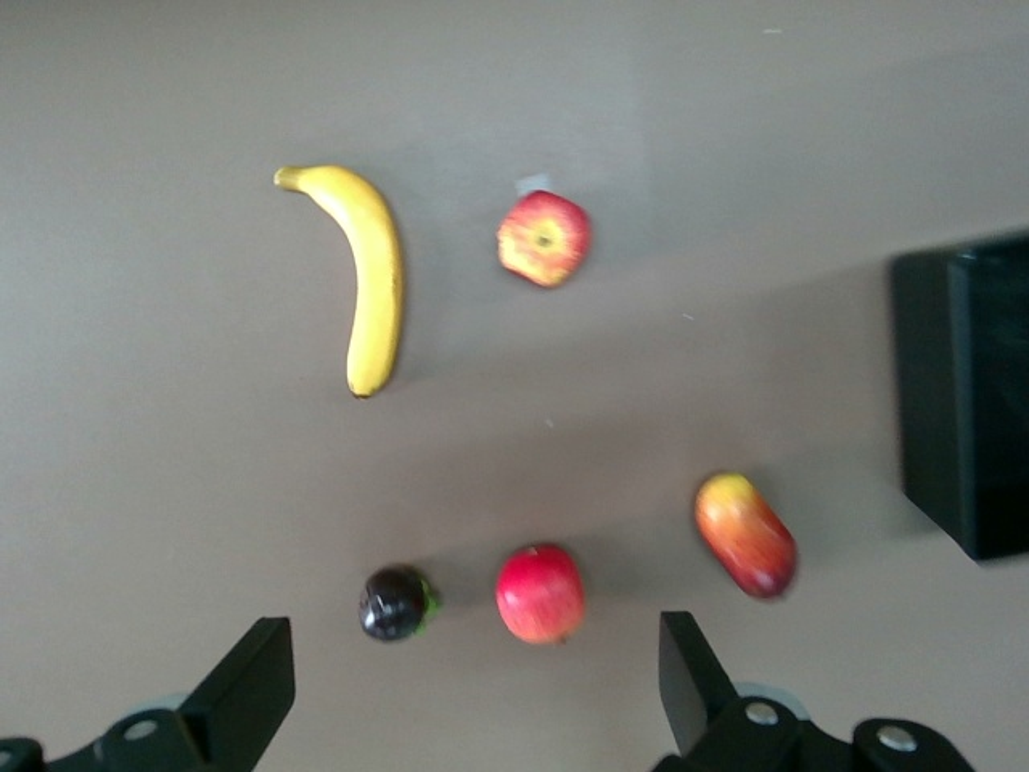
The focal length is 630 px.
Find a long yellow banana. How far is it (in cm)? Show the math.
Position in the image: (341, 192)
Endpoints: (321, 165), (393, 365)
Size in pixels = sqrt((393 - 321)^2 + (365 - 165)^2) = 213 px
Real size ≈ 16.3 cm
Distance = focal length * real size / size in pixels = 630 * 16.3 / 213 = 48.2 cm
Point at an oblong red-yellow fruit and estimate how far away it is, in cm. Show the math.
Position in the image: (745, 534)
Endpoints: (705, 483), (786, 588)
Size in pixels = sqrt((786 - 705)^2 + (588 - 483)^2) = 133 px
Real size ≈ 11.2 cm
Distance = focal length * real size / size in pixels = 630 * 11.2 / 133 = 53.1 cm
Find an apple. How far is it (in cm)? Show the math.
Position in the image: (544, 232)
Endpoints: (524, 277), (563, 198)
Size in pixels = sqrt((563 - 524)^2 + (277 - 198)^2) = 88 px
Real size ≈ 6.3 cm
Distance = focal length * real size / size in pixels = 630 * 6.3 / 88 = 45.1 cm
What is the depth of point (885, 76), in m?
0.478
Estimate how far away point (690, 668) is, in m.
0.122
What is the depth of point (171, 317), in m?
0.525
